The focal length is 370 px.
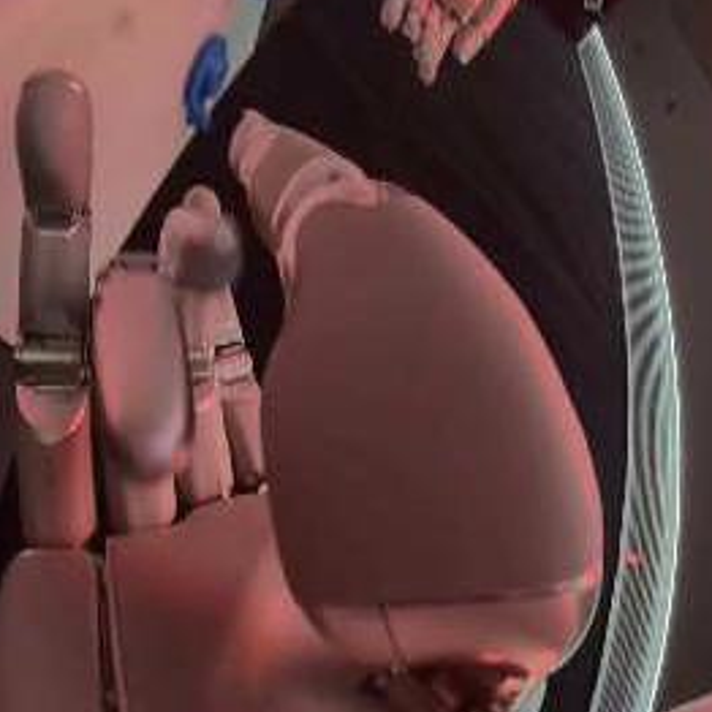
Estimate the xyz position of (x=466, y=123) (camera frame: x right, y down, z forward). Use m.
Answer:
(0.403, -0.622, 1.133)

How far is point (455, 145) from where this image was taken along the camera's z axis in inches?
42.38

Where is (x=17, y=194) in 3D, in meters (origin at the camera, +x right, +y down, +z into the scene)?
(-0.143, -0.050, 0.104)

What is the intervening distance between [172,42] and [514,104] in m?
1.606

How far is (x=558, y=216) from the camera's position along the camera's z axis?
1.413m

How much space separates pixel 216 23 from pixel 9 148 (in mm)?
220

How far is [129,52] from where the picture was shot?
5.54 inches

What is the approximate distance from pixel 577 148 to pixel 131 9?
220.9cm

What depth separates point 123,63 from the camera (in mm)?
140

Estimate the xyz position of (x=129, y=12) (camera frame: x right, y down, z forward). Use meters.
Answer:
(-0.109, -0.134, 0.120)

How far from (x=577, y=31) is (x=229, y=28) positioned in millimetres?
3075

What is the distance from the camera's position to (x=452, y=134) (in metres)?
1.076

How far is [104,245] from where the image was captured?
0.772 ft

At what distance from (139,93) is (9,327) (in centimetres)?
14.2

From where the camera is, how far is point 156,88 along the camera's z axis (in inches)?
7.73

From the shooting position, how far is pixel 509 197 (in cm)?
121.1

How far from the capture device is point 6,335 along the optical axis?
134 millimetres
